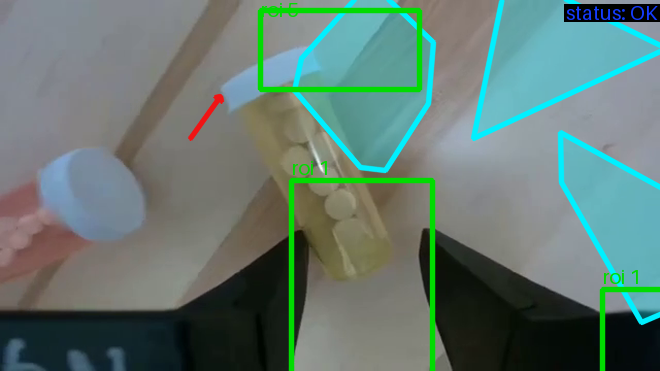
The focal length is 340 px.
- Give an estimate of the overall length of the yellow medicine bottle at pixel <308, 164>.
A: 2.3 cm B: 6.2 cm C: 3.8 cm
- B
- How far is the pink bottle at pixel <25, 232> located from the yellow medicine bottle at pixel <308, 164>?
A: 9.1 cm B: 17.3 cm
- A
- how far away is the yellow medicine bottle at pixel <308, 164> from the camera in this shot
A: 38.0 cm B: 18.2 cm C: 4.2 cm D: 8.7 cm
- D
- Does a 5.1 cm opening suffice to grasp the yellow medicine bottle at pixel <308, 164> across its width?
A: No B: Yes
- B
